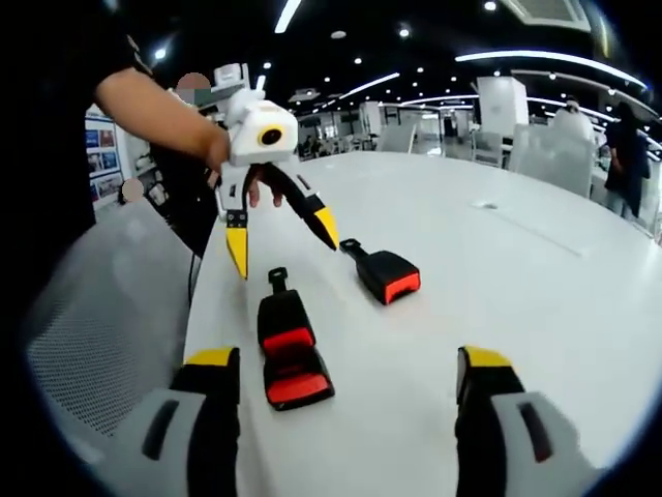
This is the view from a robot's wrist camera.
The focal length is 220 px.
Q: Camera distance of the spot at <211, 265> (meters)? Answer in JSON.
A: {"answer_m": 0.374}
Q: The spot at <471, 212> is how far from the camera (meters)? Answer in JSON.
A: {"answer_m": 0.406}
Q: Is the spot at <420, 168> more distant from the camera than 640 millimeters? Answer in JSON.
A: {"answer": true}
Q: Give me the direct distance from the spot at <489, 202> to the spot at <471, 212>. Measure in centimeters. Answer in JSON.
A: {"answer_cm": 11.2}
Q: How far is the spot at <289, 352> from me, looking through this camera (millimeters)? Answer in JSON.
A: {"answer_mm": 165}
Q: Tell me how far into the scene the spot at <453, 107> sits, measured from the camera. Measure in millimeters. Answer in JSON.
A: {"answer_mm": 4401}
